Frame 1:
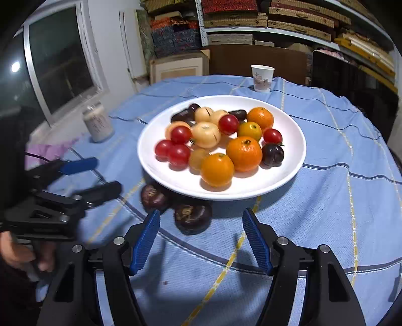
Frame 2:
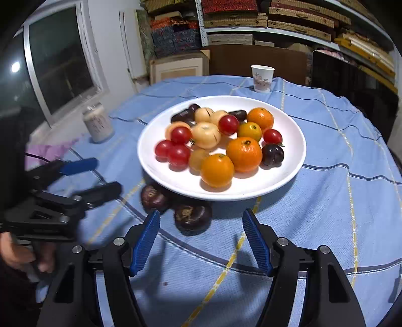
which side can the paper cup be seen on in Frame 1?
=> Right
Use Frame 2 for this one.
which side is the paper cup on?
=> Right
